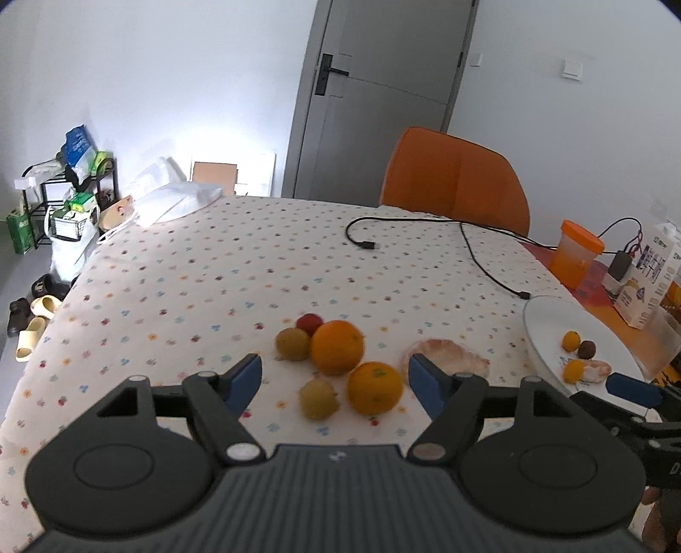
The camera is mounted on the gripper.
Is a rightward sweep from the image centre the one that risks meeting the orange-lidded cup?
yes
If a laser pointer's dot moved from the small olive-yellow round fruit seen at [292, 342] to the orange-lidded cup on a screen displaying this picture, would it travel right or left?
right
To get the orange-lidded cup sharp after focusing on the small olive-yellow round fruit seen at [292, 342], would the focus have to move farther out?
yes
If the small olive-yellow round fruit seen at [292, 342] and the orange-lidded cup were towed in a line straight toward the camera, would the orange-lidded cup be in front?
no
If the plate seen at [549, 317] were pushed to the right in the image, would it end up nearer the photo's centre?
no
